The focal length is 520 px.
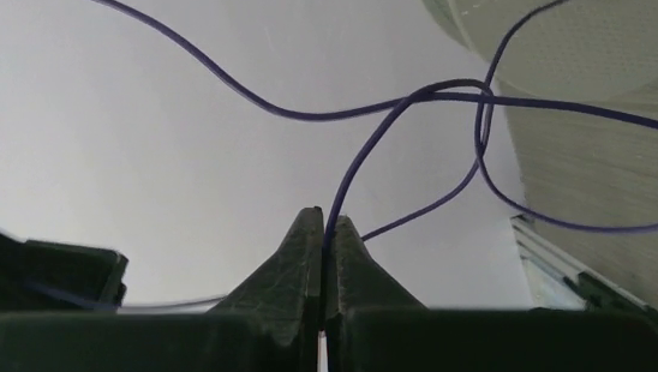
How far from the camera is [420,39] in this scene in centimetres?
81.2

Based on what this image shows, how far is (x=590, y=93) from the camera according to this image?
11.38 inches

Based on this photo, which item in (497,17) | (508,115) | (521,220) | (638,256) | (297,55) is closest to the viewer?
(497,17)

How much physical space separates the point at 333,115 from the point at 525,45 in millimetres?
560

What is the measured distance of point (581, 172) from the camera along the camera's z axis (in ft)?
1.958

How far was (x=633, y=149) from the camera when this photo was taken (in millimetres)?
484

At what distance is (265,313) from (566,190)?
0.658 metres

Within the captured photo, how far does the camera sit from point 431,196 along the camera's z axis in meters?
0.872

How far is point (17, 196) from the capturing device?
0.806m

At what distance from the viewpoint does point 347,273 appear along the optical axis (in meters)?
0.095

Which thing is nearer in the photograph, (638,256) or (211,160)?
(638,256)

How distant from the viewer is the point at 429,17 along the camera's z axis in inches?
31.73

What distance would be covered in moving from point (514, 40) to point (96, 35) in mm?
686

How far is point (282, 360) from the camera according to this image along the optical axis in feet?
0.151

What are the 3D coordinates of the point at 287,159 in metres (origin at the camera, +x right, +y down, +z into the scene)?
(-0.066, -0.044, 0.835)

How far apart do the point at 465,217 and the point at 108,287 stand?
0.743 meters

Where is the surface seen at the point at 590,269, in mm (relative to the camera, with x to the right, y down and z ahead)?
(336, 107, 666)

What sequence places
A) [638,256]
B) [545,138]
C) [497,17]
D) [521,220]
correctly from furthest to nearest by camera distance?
[521,220] > [545,138] > [638,256] > [497,17]

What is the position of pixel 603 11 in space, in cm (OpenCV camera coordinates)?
(14.4, -9.1, 26.3)

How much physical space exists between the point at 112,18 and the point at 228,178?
0.296 meters

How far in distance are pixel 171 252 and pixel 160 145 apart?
0.175m

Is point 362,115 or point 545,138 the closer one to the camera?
point 545,138

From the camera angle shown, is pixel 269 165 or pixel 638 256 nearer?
pixel 638 256
